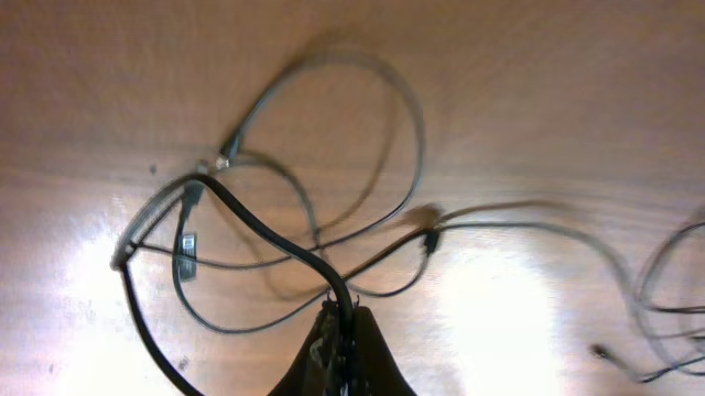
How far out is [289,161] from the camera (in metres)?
0.26

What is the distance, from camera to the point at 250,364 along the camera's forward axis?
34.9 centimetres

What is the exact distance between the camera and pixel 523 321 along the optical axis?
0.35 metres

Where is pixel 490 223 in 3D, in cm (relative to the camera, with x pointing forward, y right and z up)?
(29.5, 11.3, -2.1)

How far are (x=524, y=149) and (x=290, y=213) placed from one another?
0.607 ft

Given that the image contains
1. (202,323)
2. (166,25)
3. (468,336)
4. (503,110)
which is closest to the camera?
(166,25)

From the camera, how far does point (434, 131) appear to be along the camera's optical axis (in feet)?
0.84

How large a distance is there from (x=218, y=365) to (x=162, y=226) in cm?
15.9

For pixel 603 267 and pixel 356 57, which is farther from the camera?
pixel 603 267

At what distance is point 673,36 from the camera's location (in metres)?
0.24

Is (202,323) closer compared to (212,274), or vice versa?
(212,274)

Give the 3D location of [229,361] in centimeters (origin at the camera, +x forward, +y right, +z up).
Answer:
(34.5, -12.0, -15.8)

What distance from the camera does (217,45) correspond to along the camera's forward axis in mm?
224

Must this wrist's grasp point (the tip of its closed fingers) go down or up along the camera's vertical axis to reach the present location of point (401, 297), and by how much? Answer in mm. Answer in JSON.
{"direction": "down", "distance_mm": 56}

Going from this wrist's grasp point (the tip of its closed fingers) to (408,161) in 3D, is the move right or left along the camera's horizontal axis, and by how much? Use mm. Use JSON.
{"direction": "right", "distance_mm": 42}

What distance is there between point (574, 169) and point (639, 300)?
17.5 cm

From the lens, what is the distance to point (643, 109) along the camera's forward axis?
260mm

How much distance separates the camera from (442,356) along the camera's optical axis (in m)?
0.36

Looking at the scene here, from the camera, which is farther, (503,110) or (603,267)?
(603,267)

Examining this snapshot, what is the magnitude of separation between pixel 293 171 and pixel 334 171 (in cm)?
3.0

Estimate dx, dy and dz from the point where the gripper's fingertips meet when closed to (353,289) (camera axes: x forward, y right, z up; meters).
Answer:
(0.220, 0.001, -0.047)

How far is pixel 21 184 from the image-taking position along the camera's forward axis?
255 millimetres

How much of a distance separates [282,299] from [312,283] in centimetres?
3.2

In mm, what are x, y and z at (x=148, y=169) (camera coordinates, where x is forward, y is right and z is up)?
(257, -148, 21)

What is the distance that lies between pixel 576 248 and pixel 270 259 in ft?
0.87

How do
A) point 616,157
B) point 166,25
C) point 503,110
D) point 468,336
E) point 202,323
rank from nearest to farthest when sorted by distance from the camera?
point 166,25 < point 503,110 < point 616,157 < point 202,323 < point 468,336

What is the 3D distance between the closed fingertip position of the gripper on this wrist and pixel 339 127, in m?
0.18
